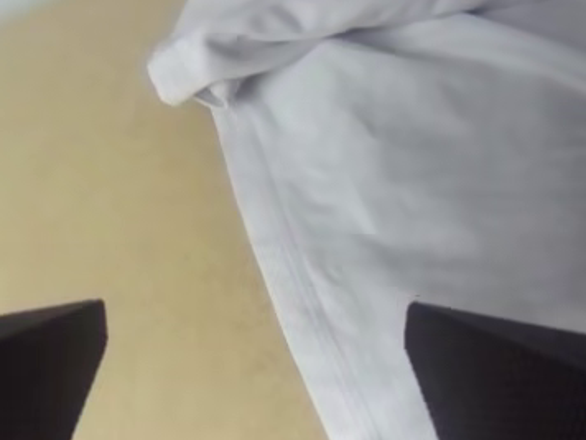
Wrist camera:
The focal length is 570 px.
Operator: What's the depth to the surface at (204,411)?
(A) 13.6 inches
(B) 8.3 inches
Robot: (B)
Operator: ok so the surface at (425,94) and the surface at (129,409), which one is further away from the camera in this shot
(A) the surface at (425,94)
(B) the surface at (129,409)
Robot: (A)
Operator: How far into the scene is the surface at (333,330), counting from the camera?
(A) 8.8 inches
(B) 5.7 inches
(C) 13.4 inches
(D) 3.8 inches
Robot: (A)
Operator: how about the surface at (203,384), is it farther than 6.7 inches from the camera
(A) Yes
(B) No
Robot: (A)
